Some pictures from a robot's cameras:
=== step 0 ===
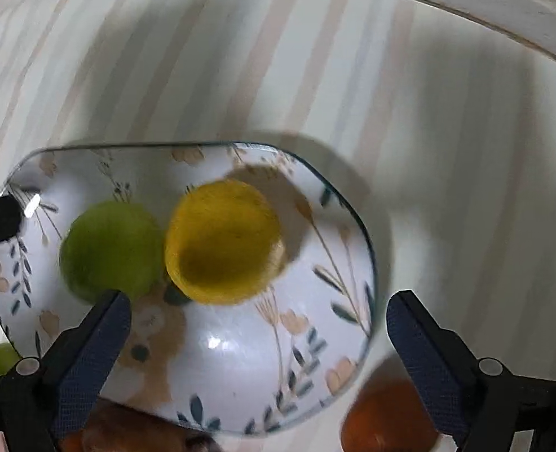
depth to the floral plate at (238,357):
7.5 inches
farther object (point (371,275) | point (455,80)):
Point (455,80)
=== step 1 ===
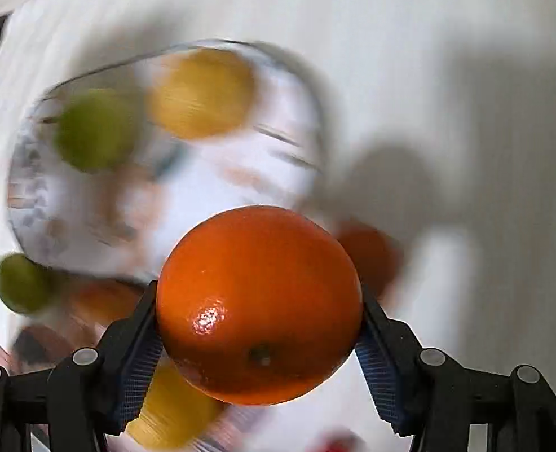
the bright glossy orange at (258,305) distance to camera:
3.4 inches
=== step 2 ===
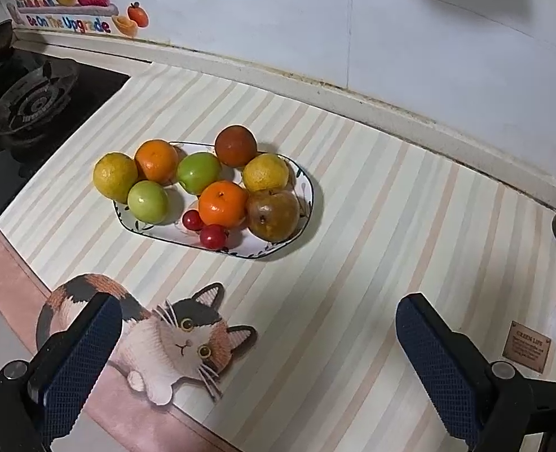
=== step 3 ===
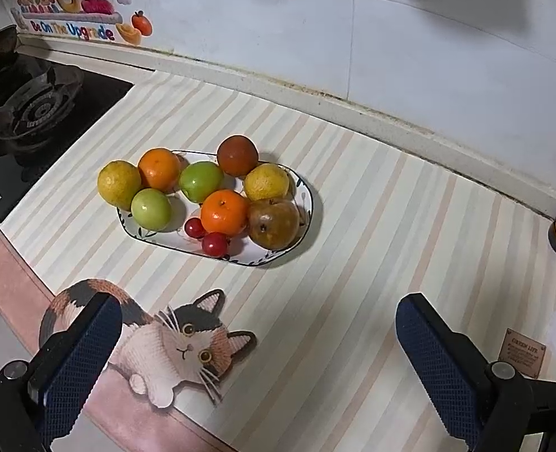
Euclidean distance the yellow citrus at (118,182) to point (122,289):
5.6 inches
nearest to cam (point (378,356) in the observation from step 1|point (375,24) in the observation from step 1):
Point (378,356) in the observation from step 1
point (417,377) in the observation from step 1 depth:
2.9 inches
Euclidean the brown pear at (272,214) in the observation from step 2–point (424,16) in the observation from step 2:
11.9 inches
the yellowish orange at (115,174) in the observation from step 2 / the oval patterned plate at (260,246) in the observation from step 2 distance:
8.1 inches
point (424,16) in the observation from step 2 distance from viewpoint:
13.3 inches
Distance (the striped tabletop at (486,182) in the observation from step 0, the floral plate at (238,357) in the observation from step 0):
7.0 inches
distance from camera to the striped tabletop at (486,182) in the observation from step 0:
7.1 inches
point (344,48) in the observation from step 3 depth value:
17.4 inches
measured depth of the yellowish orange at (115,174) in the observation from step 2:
16.2 inches
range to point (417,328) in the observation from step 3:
4.0 inches
